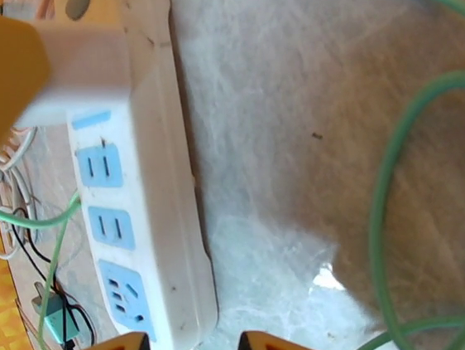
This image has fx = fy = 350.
gripper has to go left to reach the power strip at (157, 221)? -> Yes.
How far forward until the jaws are level with the power strip at (157, 221)? -> 4 cm.
